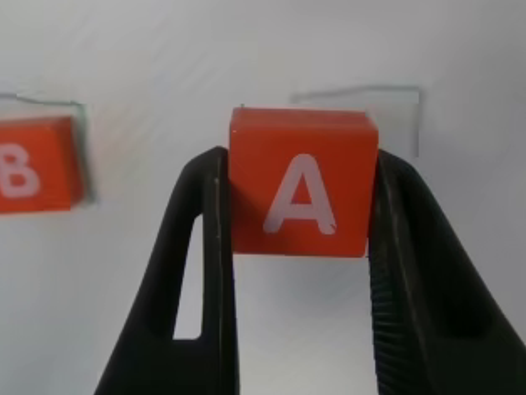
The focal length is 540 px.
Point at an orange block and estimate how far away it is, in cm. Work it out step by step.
Location: (20, 149)
Edges: (21, 119), (28, 210)
Size in pixels = sqrt((28 - 21)^2 + (210 - 119)^2) = 91 px
Physical size ≈ 3.0 cm
Depth = focal length * physical size / size in pixels = 540 * 3.0 / 91 = 17.8 cm
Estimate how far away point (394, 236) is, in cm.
9.5
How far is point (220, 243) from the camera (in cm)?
9.6
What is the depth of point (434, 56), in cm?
16.9
